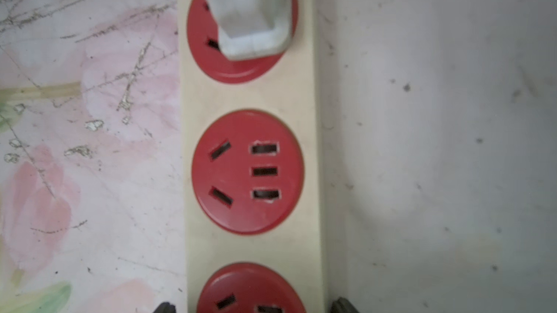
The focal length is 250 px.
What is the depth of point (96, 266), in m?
0.136
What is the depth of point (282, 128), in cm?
7.4
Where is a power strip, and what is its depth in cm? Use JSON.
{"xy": [257, 299], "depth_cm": 7.6}
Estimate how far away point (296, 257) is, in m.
0.076
